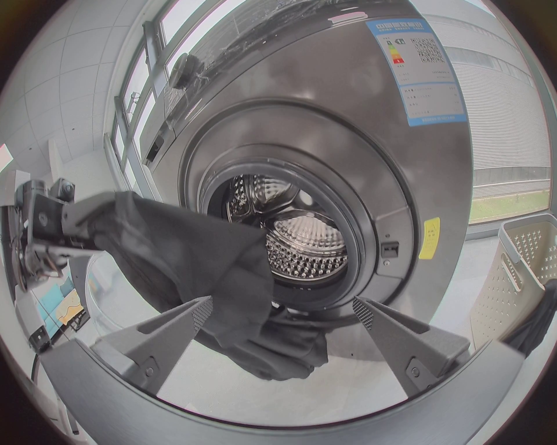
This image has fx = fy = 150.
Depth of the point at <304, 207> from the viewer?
51.2 cm.
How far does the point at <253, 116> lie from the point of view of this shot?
15.2 cm.
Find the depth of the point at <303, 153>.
15.8 cm.
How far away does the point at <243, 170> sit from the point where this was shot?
19.8 cm.
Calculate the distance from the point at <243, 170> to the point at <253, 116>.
7.2 cm.
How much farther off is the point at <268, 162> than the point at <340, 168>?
2.9 cm.
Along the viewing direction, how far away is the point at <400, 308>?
18.4 cm.
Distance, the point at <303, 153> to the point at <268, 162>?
4.3 cm.
